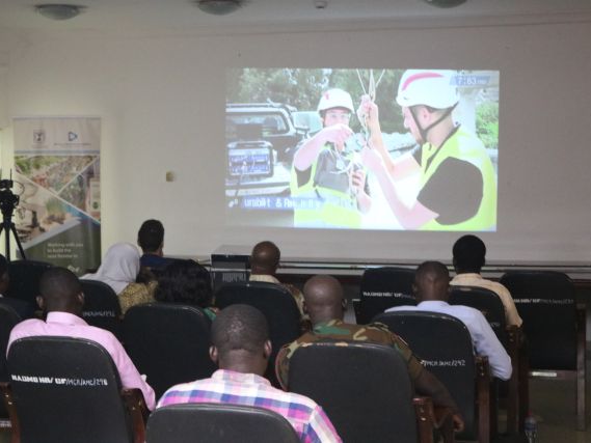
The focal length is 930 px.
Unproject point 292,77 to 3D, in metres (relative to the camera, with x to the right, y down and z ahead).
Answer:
(-0.03, -1.35, 8.69)

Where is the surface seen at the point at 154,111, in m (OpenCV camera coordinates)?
(-1.36, -1.06, 8.92)

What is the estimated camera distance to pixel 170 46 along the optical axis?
8.83m

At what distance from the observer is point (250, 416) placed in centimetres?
208

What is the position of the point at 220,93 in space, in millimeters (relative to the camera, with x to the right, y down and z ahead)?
(-711, -1215, 8803)

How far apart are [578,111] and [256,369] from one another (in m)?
6.57

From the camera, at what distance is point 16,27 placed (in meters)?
8.66

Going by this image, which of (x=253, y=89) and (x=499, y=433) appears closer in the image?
(x=499, y=433)

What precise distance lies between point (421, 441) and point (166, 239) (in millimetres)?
6052

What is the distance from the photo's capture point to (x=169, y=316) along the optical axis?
3835 mm

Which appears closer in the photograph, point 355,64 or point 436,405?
point 436,405

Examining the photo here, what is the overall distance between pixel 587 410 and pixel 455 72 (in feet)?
11.7

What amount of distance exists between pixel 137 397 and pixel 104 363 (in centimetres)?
24

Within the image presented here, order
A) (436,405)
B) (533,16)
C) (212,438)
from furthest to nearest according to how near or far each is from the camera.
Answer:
(533,16)
(436,405)
(212,438)

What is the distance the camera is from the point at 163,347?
3.89 metres

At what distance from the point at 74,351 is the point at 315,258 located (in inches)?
223

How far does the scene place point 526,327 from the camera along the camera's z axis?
541cm

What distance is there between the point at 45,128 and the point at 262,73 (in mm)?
2155

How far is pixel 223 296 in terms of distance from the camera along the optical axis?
15.4 feet

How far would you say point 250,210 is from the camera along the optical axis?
889 cm

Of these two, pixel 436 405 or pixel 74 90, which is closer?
pixel 436 405

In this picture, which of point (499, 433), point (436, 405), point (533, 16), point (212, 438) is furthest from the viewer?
point (533, 16)

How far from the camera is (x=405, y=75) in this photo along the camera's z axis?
28.0 ft
